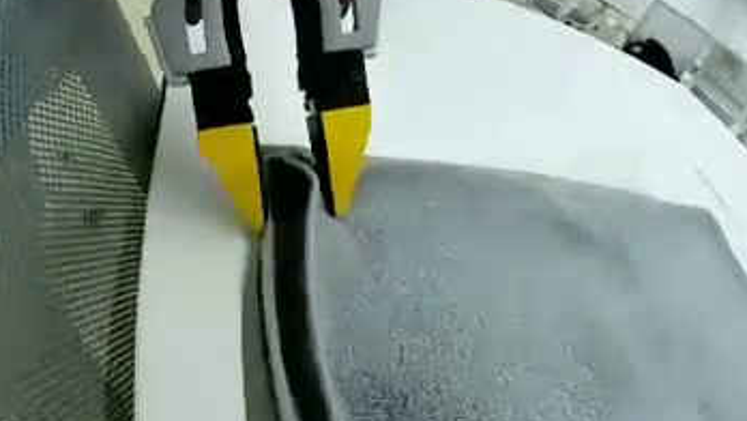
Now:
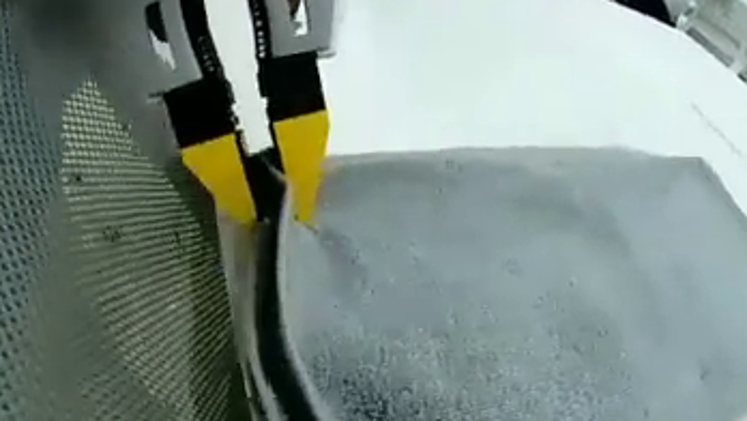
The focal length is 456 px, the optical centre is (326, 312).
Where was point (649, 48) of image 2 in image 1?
[655, 100]
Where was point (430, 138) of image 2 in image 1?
[403, 147]
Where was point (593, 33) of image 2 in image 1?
[603, 78]
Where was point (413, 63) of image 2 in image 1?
[404, 76]
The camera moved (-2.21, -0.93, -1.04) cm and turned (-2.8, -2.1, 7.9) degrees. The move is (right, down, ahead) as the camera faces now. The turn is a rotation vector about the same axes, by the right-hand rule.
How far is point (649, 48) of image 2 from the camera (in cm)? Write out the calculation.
Match in image 1: (655, 100)
Lens distortion: too large to triangulate
Depth ≈ 50.6 cm
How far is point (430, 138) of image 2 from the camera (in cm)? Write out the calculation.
Match in image 1: (403, 147)
Lens distortion: too large to triangulate
Depth ≈ 24.7 cm
